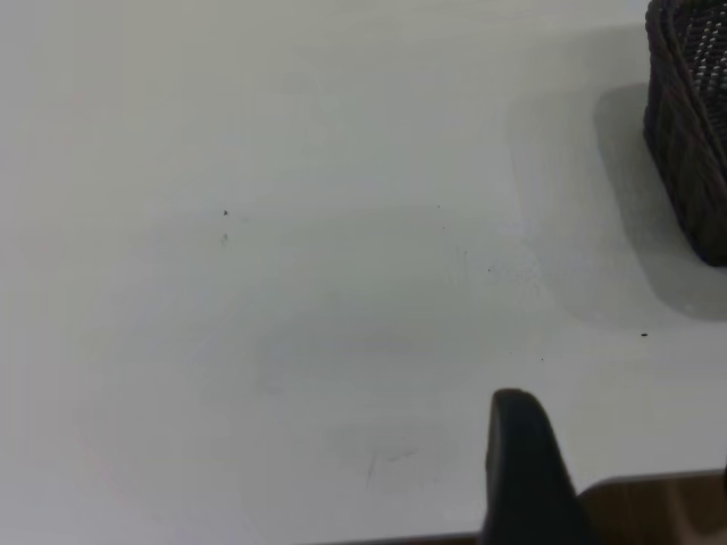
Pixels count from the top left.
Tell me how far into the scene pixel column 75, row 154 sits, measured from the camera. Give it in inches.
20.9in
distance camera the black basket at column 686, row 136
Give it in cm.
42.0cm
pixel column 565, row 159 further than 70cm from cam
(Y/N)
N
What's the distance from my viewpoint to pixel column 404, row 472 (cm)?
41.5cm
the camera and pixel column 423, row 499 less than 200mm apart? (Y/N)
N
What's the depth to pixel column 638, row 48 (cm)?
56.7cm
